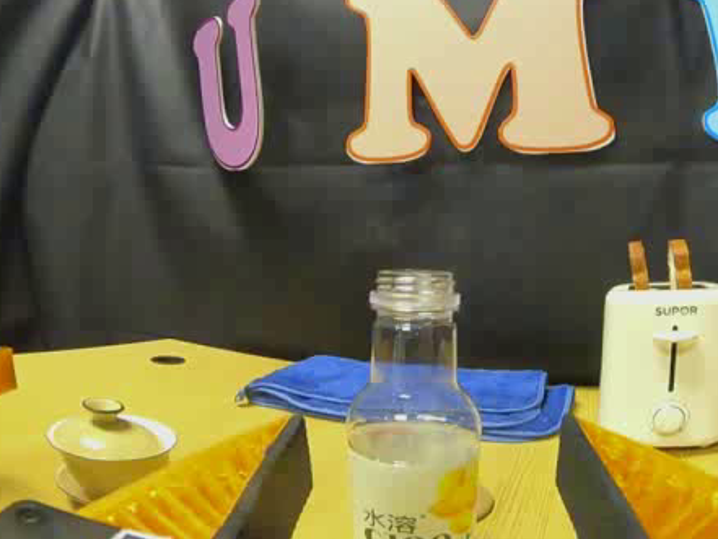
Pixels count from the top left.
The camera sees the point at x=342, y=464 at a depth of 0.432 m.
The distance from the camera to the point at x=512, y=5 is 0.617 m.
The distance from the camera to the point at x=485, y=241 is 0.665 m.
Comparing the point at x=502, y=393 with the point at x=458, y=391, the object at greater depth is the point at x=502, y=393.
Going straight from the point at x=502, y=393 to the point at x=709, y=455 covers 0.240 m.
